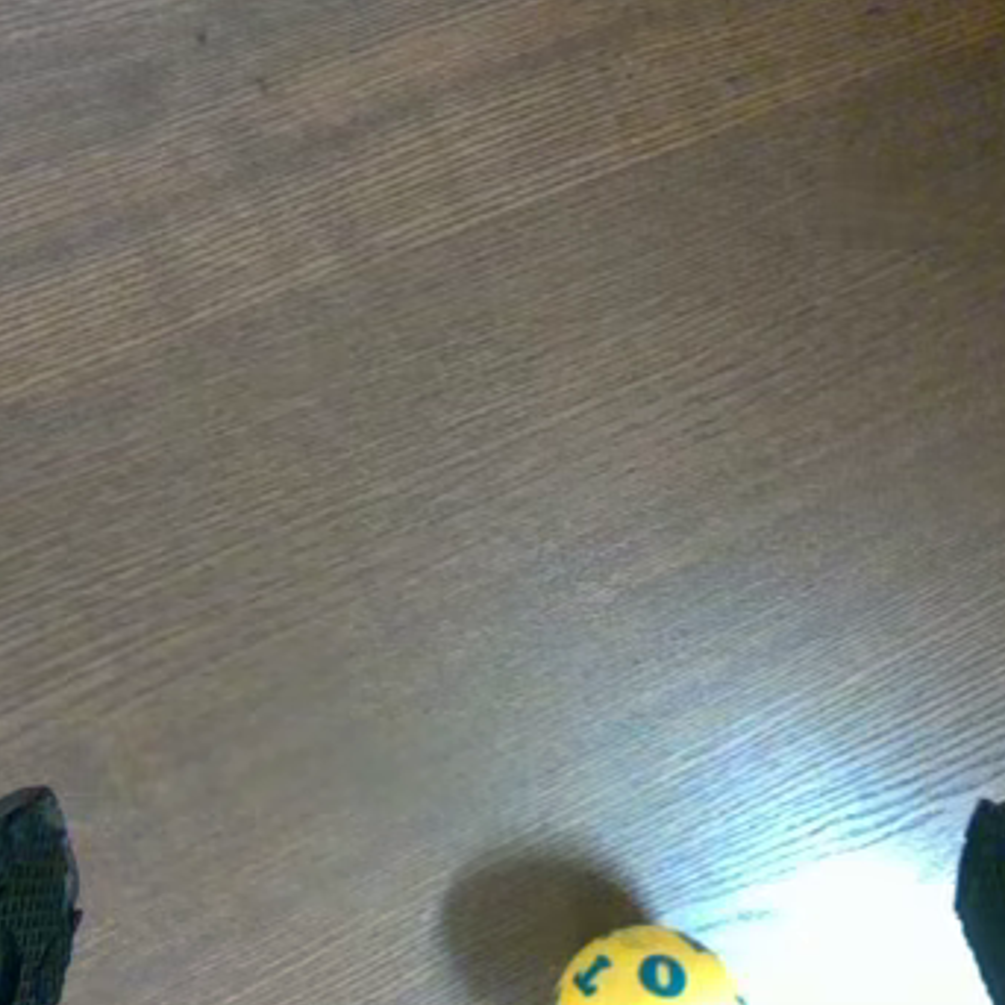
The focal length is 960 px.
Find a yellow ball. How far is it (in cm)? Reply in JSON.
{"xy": [645, 980], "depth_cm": 28.4}
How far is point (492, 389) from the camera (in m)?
0.339
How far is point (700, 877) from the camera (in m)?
0.346
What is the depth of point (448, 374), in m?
0.336
